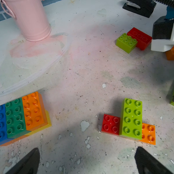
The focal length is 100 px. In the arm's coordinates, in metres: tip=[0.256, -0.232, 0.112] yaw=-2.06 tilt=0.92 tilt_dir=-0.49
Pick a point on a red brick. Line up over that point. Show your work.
Red brick: pixel (139, 37)
Spot straight below the gripper: (87, 145)
Error right in the picture ~ 0.141 m
Error up in the picture ~ 0.245 m
Picture right, in the arm's axes = (cos(yaw), sin(yaw)) = (cos(-2.06), sin(-2.06)) = (-0.470, -0.883)
Picture up, in the arm's axes = (-sin(yaw), cos(yaw)) = (0.883, -0.470)
Move = error right * picture right + error up * picture up = 0.141 * (-0.470, -0.883) + 0.245 * (0.883, -0.470) = (0.150, -0.240) m
Target = tip + move = (0.256, -0.232) + (0.150, -0.240) = (0.406, -0.472) m
Length of the move = sqrt(0.150**2 + (-0.240)**2) = 0.283 m
Already lined up (within 0.02 m)? 0.283 >= 0.02, so no
